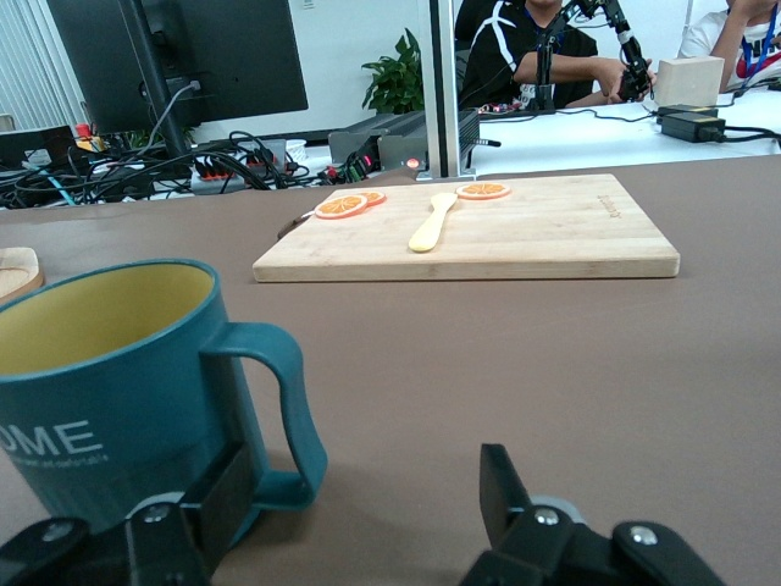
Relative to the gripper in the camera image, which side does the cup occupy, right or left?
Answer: Left.
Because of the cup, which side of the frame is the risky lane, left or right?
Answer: Left.
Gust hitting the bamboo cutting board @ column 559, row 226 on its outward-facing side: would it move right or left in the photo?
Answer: Left.
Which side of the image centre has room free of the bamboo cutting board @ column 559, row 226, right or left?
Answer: Left.
